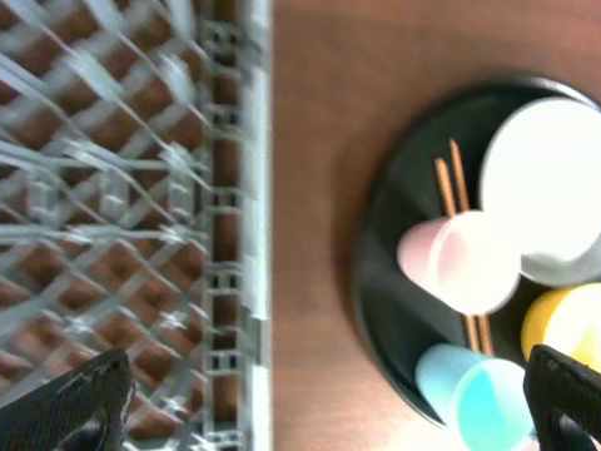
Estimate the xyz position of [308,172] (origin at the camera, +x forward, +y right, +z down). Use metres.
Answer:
(0.370, 0.008, -0.048)

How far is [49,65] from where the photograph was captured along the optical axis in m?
0.328

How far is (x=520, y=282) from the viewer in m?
0.401

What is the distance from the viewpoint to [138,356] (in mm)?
340

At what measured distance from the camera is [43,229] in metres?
0.321

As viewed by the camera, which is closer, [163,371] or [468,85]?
[163,371]

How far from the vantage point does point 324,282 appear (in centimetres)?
37.2

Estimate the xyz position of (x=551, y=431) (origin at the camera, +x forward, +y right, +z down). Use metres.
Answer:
(0.081, 0.053, 0.044)

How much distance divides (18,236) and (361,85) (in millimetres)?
307

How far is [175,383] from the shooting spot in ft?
1.100

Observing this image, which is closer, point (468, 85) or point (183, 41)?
point (183, 41)

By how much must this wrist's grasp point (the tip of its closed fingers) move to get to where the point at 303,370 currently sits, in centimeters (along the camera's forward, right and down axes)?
(27.4, -0.3, 9.7)

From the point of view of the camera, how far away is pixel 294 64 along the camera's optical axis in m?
0.368

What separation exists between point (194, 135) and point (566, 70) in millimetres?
392

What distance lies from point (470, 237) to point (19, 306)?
1.137ft

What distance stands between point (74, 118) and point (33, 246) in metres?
0.103

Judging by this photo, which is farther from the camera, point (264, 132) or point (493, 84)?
point (493, 84)

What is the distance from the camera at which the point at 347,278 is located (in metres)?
0.376

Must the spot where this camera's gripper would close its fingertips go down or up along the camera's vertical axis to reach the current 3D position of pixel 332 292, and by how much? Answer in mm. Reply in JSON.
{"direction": "down", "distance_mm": 28}

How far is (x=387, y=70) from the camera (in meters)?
0.382

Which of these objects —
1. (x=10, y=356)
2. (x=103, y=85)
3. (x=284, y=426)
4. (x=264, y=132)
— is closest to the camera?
(x=264, y=132)

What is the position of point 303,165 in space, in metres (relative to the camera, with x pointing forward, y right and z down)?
(0.369, 0.004, -0.054)

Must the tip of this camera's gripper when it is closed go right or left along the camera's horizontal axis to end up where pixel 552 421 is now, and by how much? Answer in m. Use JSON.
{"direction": "right", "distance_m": 0.047}

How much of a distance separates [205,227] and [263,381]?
136 millimetres

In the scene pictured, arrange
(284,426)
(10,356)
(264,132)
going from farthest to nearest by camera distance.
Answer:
(284,426) → (10,356) → (264,132)

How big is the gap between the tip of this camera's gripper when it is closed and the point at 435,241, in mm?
221

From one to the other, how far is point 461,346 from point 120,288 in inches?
12.42
